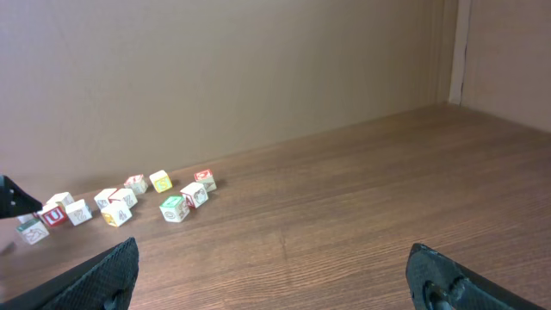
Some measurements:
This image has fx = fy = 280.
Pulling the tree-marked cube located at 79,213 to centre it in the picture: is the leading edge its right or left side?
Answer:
Right.
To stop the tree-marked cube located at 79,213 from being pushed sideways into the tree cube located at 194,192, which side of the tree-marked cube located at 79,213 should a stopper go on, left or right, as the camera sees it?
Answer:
Right.
